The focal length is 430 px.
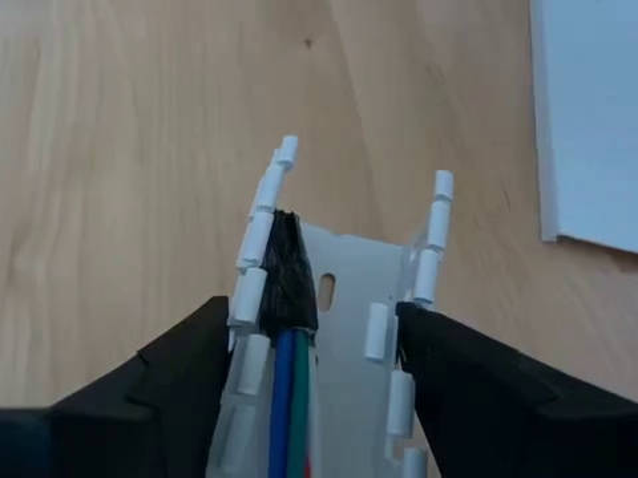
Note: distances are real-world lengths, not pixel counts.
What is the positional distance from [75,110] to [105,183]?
3.6 centimetres

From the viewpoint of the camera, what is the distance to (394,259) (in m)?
0.145

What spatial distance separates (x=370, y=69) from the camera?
0.628ft

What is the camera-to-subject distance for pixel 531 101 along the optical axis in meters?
0.199

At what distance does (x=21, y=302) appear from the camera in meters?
0.128

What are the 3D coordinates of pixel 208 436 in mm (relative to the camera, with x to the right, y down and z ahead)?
(-22, 39, 82)

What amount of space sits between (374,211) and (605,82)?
13.6 cm

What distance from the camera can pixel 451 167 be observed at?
0.177 metres

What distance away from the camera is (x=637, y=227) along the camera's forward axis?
0.179 m

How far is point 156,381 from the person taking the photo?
6.2cm

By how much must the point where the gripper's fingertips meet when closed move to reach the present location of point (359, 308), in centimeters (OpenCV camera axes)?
(1.2, 0.2, 2.7)

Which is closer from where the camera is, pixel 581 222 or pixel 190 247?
pixel 190 247

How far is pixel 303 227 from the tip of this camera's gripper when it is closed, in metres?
0.046

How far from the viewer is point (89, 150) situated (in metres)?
0.153

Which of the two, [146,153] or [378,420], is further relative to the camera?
[146,153]

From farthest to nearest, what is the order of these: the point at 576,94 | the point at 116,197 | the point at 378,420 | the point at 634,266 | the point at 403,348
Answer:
the point at 576,94 > the point at 634,266 > the point at 116,197 > the point at 378,420 > the point at 403,348

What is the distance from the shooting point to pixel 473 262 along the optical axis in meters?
0.161

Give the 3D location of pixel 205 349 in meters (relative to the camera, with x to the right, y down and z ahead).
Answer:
(-0.021, 0.020, 0.077)

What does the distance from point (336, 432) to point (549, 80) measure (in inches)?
7.14

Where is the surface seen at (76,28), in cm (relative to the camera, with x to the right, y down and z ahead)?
(-10.4, -9.0, 17.5)

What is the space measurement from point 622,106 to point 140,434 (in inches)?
9.33

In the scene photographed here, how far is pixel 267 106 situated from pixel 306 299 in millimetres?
96

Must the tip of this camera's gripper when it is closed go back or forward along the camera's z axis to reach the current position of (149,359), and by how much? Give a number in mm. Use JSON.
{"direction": "back", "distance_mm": 41}

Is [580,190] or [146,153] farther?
[580,190]

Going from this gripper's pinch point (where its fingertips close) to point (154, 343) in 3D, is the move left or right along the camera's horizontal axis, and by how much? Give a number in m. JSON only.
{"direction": "left", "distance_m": 0.030}

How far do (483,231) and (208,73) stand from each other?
12.7 centimetres

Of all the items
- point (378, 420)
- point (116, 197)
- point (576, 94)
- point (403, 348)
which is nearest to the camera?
point (403, 348)
